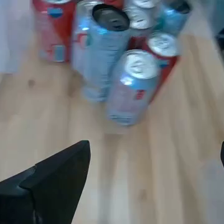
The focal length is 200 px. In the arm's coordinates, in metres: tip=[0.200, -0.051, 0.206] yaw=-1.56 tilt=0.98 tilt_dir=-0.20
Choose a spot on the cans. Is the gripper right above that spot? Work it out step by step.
Cans: pixel (124, 68)
Going straight down, the gripper lands at: (100, 210)
Gap right in the picture: about -0.003 m
Gap up in the picture: about 0.153 m
Picture right, in the arm's axes = (cos(yaw), sin(yaw)) = (cos(-1.56), sin(-1.56)) = (0.011, -1.000)
Picture up, in the arm's axes = (-sin(yaw), cos(yaw)) = (1.000, 0.011)
Move = gap right * picture right + gap up * picture up = -0.003 * (0.011, -1.000) + 0.153 * (1.000, 0.011) = (0.153, 0.005) m
Target = tip + move = (0.200, -0.051) + (0.153, 0.005) = (0.353, -0.046) m
Length of the move = sqrt(0.153^2 + 0.005^2) = 0.153 m
Lined up (within 0.02 m)? 0.153 >= 0.02, so no
